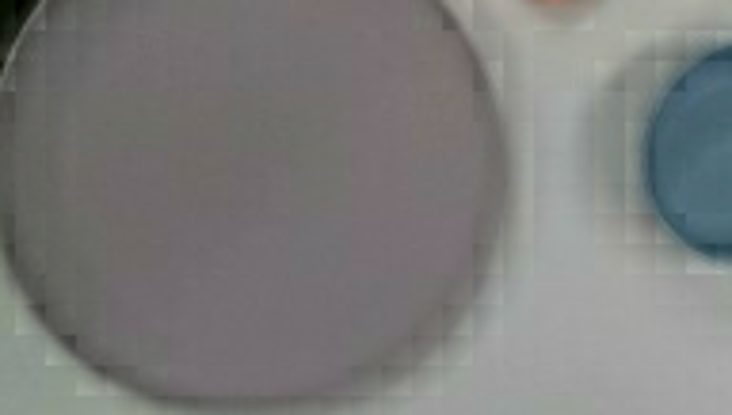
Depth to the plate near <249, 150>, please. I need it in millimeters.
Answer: 590 mm from the camera.
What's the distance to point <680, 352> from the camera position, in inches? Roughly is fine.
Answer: Around 23 in.
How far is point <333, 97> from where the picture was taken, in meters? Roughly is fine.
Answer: Roughly 0.59 m.
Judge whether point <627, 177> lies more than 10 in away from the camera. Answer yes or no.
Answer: Yes.
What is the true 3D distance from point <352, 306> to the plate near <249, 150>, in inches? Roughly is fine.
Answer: Close to 4 in.
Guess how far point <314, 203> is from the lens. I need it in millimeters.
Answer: 586 mm.
